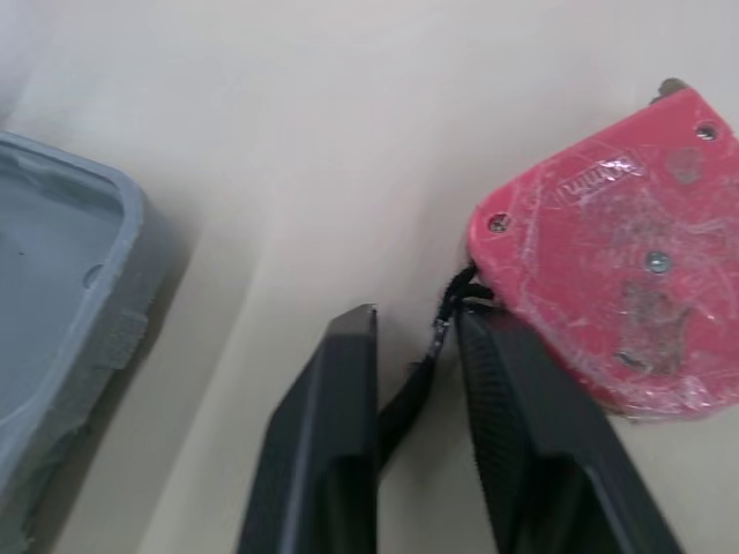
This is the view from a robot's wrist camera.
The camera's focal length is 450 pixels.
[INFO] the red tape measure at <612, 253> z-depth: 8.8 centimeters
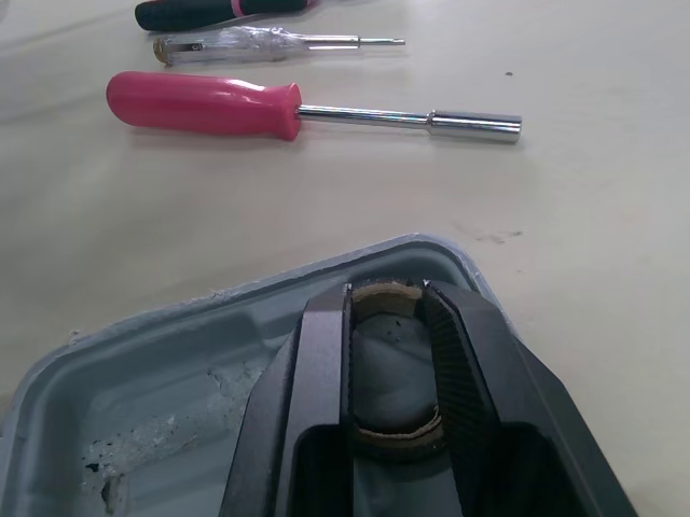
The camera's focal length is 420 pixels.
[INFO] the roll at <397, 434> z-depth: 9.1 centimeters
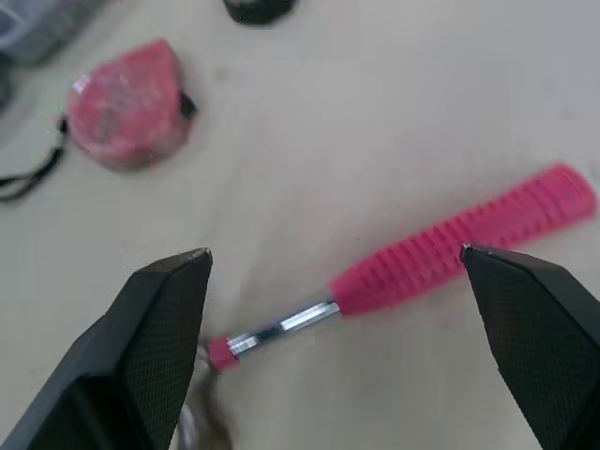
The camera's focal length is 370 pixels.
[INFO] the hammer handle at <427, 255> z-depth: 12.5 centimeters
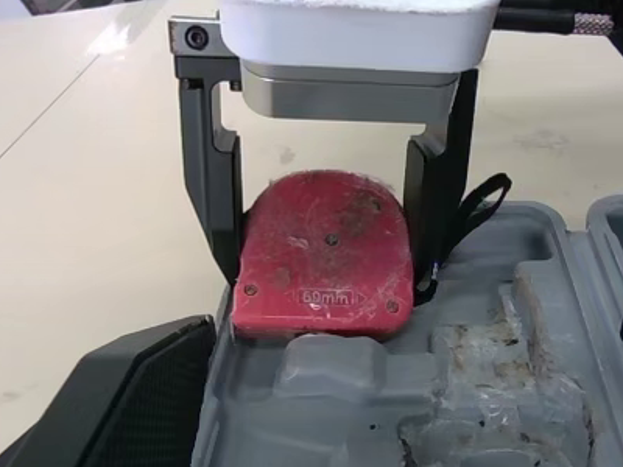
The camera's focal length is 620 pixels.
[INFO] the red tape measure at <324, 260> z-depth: 19.9 centimeters
